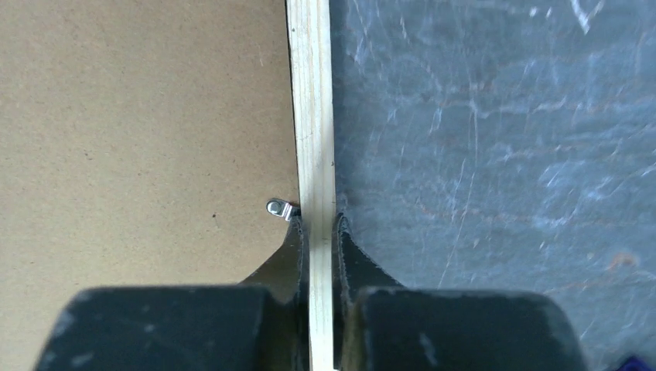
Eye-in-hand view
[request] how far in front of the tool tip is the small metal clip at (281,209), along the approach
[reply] The small metal clip at (281,209) is 0.4 in ahead.
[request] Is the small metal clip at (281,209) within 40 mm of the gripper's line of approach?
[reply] Yes
